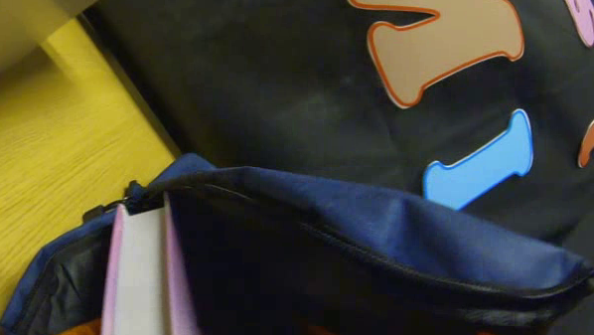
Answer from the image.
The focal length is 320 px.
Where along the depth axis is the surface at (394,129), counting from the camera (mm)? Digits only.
478
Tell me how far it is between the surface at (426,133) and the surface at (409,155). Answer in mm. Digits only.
50
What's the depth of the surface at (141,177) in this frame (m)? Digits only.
0.330
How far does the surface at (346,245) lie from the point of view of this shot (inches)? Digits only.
4.2
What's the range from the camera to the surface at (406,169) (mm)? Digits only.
522
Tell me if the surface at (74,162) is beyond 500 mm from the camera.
No.
